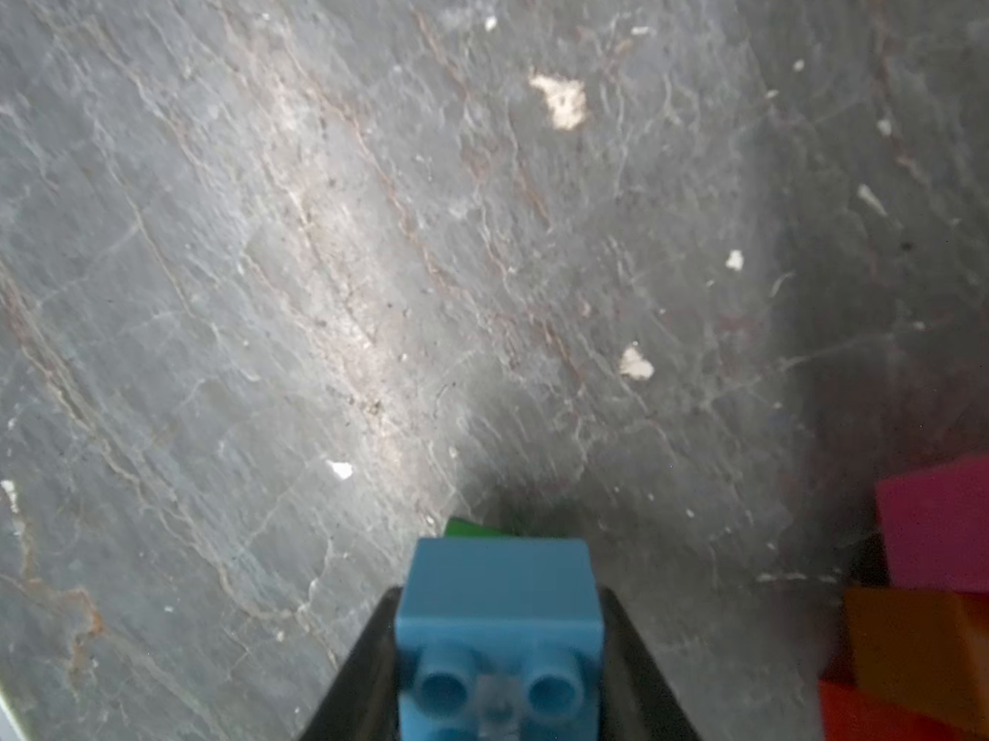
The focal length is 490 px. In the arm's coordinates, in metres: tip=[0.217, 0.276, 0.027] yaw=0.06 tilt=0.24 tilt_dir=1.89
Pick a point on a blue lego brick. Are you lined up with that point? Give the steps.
Blue lego brick: at (501, 631)
Where the gripper would land: (510, 610)
Offset right in the image ≈ 0.000 m
Offset up in the image ≈ 0.013 m, after correcting for the viewing angle (in raw pixels, the point is below the landing spot)
Image right, in the arm's axes = (cos(yaw), sin(yaw)) = (cos(0.06), sin(0.06)) = (0.998, 0.060)
Image up, in the arm's axes = (-sin(yaw), cos(yaw)) = (-0.060, 0.998)
Move = offset right · image right + offset up · image up = 0.000 · (0.998, 0.060) + 0.013 · (-0.060, 0.998) = (-0.001, 0.013) m
Target = tip + move = (0.217, 0.276) + (-0.001, 0.013) = (0.216, 0.289) m
Distance to move = √((-0.001)² + 0.013²) = 0.013 m
Lined up (within 0.02 m)? 0.013 < 0.02, so yes
